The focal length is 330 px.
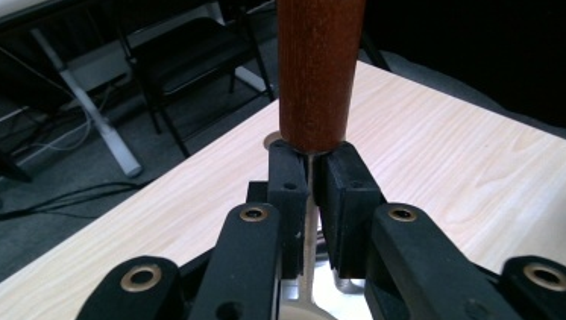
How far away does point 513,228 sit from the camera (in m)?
0.361

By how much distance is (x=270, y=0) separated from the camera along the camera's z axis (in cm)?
229.3

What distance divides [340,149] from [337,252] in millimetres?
31

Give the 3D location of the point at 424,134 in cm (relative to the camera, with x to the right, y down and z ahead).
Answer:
(20.6, -3.8, 47.9)

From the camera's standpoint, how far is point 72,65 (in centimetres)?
141.3

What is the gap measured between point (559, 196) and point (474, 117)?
0.510 ft

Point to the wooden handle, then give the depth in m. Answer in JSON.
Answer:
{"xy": [317, 61], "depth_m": 0.082}

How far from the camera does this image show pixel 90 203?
136.3 centimetres

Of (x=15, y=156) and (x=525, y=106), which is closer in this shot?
(x=525, y=106)

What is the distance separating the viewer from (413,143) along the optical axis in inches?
18.51

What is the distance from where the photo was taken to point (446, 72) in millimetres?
1264

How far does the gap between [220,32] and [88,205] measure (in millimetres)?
887

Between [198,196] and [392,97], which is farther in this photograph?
[392,97]

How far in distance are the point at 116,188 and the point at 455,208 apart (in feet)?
4.476

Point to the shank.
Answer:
(311, 241)

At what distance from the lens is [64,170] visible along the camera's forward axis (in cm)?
152.9

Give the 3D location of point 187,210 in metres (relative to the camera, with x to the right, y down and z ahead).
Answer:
(-0.131, 0.069, 0.453)

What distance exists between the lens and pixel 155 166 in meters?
1.448

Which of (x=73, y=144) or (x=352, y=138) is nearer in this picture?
(x=352, y=138)
